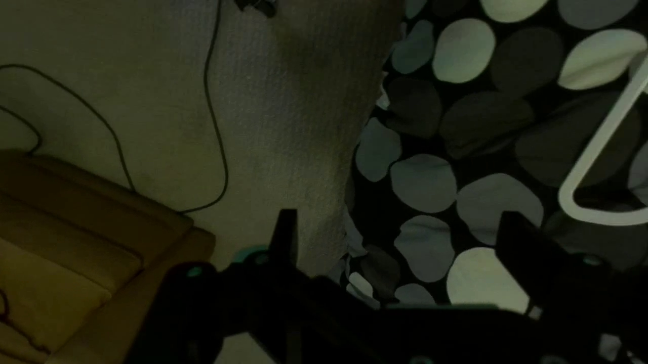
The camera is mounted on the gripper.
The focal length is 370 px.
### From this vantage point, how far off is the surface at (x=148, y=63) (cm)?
110.1 cm.

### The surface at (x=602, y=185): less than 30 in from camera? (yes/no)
Yes.

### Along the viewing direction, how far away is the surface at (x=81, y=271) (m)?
0.858 m.

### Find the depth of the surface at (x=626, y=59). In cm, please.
28.1 cm.

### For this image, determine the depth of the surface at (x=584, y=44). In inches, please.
11.2 in.

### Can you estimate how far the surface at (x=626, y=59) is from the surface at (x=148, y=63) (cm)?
114.4 cm.

